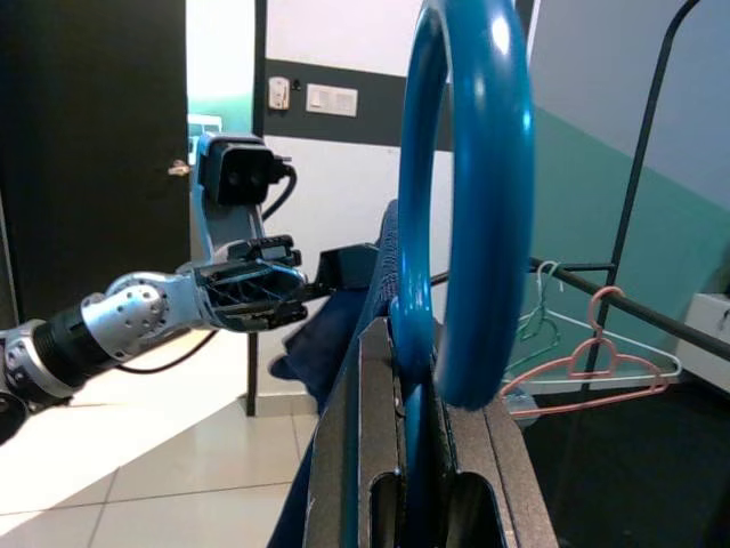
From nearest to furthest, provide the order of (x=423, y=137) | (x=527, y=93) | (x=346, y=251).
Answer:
(x=527, y=93)
(x=423, y=137)
(x=346, y=251)

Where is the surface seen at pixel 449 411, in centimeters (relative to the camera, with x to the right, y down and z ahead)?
(1.3, 2.1, 7.1)

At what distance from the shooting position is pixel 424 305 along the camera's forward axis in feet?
0.28

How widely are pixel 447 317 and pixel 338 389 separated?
0.03m

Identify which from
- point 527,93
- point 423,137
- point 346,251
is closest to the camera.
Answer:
point 527,93

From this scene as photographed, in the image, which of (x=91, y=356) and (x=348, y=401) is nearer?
(x=348, y=401)

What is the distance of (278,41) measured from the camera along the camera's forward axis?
115.2 centimetres

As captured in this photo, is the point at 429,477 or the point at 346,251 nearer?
the point at 429,477

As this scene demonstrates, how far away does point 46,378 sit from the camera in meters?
0.33

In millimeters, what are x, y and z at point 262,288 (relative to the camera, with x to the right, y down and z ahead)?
(-67, 11, 309)

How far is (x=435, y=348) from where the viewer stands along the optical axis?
8.4cm

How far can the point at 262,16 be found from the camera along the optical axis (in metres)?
1.13

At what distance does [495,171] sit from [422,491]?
49 mm

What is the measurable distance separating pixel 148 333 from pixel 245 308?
0.282ft

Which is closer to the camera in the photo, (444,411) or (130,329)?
(444,411)

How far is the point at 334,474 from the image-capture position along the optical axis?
6.5cm

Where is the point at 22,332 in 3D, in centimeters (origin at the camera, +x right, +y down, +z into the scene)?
(-24.8, 4.4, 34.1)

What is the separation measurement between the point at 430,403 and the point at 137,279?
31.4 cm

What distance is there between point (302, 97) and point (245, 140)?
3.090ft

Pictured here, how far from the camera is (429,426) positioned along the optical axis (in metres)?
0.07

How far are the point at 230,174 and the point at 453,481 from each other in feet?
0.97

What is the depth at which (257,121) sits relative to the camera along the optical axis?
1.19m

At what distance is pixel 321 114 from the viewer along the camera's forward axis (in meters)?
1.22
